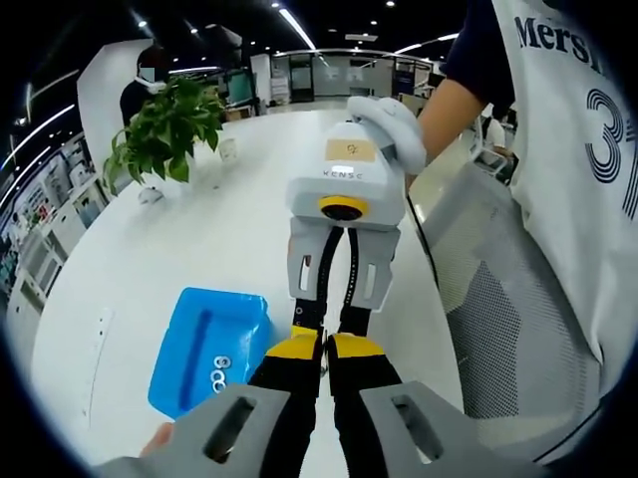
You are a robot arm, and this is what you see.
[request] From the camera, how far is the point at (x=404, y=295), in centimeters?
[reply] 27.4
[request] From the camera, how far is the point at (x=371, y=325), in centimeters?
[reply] 24.6
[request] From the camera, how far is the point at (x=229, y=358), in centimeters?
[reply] 21.1
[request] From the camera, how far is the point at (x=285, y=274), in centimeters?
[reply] 31.1
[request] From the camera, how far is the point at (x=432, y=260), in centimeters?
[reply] 33.5
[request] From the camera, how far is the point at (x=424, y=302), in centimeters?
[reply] 26.4
